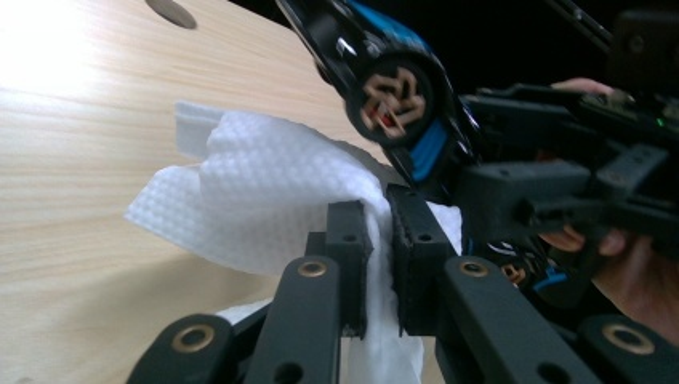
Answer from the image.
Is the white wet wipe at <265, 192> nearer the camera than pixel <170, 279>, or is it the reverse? The white wet wipe at <265, 192>
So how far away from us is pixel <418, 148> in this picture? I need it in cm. About 9.6 cm
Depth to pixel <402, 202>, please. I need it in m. About 0.090 m
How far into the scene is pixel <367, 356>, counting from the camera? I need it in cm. About 7.8 cm
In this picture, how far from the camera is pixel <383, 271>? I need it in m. About 0.085 m
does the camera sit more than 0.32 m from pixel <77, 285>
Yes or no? No
